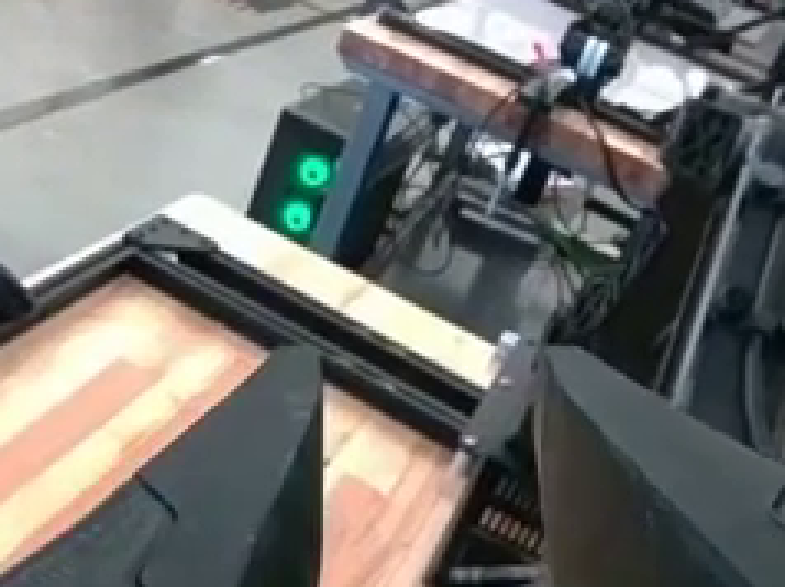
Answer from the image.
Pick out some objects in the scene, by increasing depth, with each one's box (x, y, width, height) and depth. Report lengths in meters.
wooden workbench: [336, 20, 330, 184], 1.845 m
black computer tower: [247, 82, 178, 188], 2.424 m

